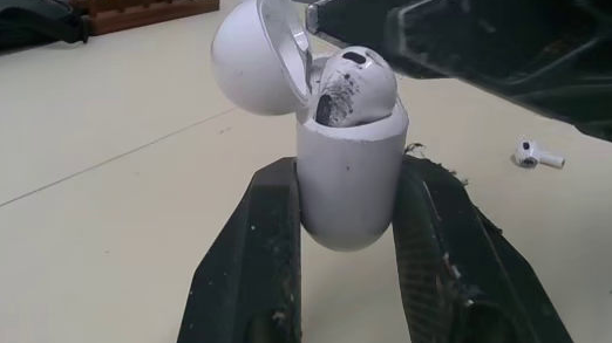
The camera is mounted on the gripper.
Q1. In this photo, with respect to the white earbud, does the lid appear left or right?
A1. left

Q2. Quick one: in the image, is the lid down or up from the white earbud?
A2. up

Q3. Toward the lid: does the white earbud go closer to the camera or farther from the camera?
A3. closer

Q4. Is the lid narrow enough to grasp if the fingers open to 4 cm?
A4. yep

